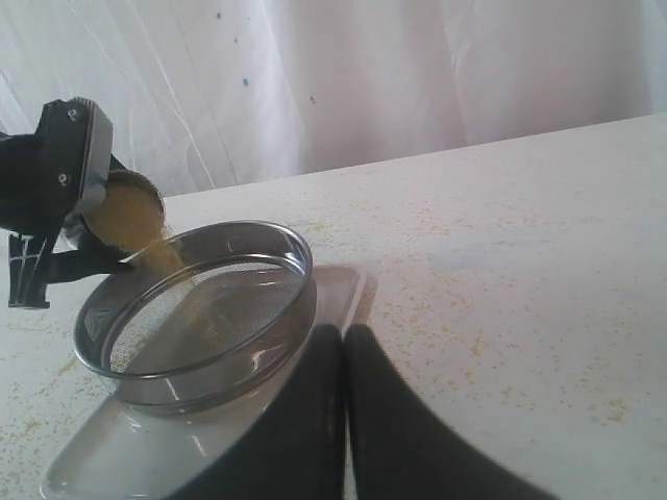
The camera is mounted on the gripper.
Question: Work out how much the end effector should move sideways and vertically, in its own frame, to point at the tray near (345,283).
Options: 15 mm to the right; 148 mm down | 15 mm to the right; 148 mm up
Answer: 15 mm to the right; 148 mm down

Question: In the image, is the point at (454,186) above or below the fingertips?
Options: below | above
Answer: above

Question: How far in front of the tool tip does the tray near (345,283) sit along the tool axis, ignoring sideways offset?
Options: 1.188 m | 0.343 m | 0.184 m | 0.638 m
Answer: 0.343 m

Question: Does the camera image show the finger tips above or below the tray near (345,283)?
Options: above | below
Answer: below

